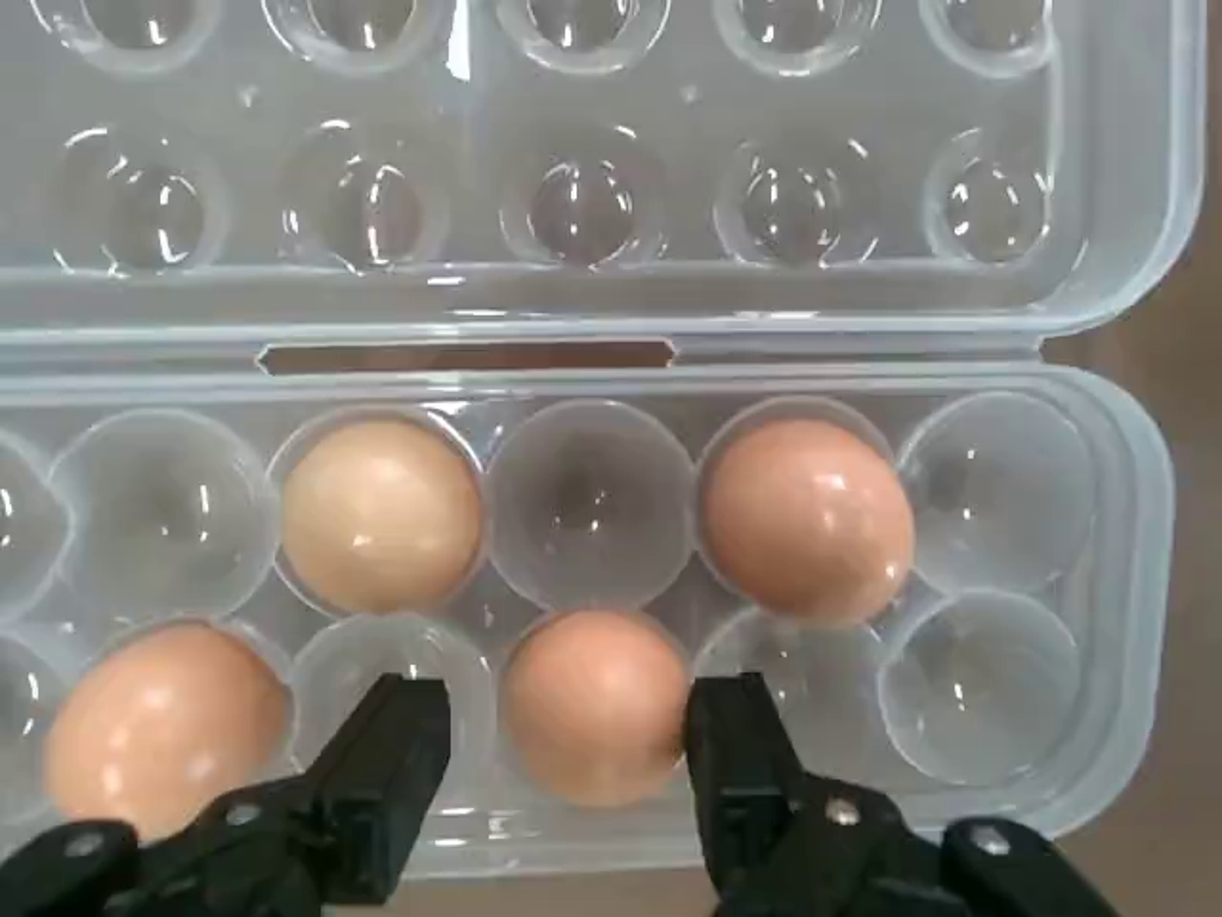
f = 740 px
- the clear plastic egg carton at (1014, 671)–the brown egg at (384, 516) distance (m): 0.154
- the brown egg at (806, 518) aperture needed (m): 0.046
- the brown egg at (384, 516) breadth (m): 0.040
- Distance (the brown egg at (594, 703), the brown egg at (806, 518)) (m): 0.057
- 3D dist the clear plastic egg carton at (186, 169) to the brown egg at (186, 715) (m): 0.116
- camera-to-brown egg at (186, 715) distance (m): 0.150
